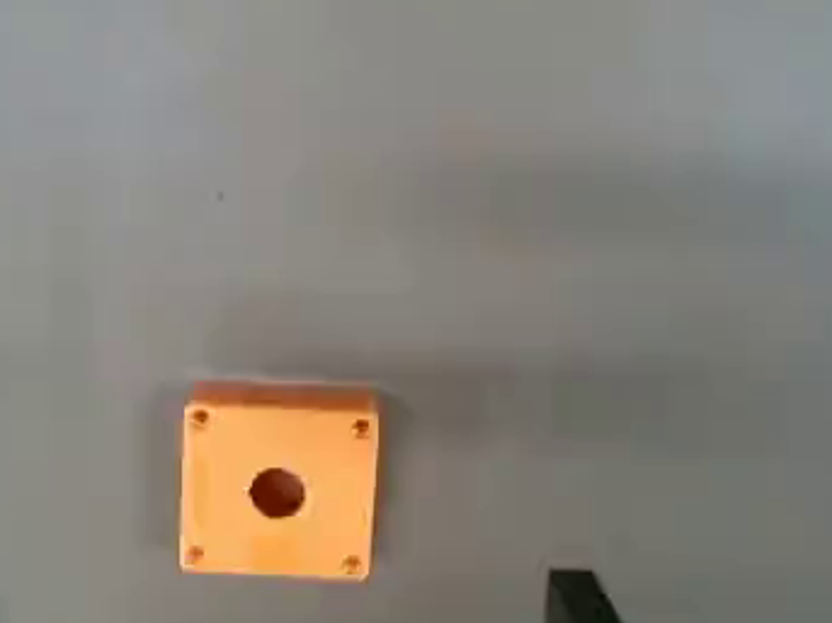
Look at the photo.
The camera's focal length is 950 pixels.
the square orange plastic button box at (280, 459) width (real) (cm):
8
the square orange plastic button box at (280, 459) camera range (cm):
37
